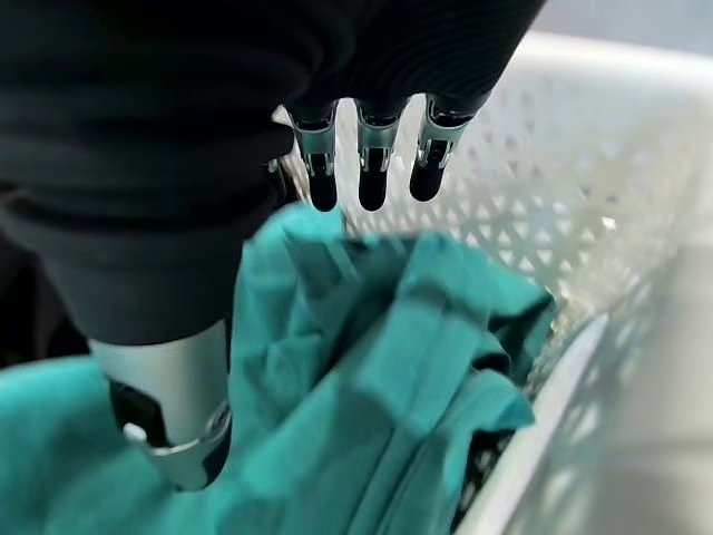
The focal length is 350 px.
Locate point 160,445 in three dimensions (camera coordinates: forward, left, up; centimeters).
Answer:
(7.7, 3.9, -3.5)

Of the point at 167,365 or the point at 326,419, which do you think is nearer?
the point at 167,365

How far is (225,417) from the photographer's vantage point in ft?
0.286

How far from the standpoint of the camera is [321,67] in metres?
0.063

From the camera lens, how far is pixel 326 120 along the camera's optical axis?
128mm

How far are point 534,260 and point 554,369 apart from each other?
0.070 meters

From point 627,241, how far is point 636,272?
0.55 inches

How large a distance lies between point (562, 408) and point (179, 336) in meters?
0.131

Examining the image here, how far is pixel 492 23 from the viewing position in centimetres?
6.6

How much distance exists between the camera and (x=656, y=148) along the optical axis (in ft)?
0.426

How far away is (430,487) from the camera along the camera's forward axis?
13.5 centimetres

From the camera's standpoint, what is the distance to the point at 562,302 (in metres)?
0.186

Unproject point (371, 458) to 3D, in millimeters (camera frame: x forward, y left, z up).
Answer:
(149, -14, -74)

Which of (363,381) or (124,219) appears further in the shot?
(363,381)

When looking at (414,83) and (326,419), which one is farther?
(326,419)

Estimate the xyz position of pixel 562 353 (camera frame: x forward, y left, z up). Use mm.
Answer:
(149, -94, -29)

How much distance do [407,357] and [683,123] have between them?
0.433 feet

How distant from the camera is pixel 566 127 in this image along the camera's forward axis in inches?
5.87

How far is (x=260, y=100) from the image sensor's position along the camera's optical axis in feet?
0.167

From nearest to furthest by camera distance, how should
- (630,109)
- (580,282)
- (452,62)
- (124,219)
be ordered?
(124,219) < (452,62) < (630,109) < (580,282)

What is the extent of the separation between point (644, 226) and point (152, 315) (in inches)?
7.16

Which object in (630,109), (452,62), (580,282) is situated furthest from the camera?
(580,282)

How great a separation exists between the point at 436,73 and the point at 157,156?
0.062 meters
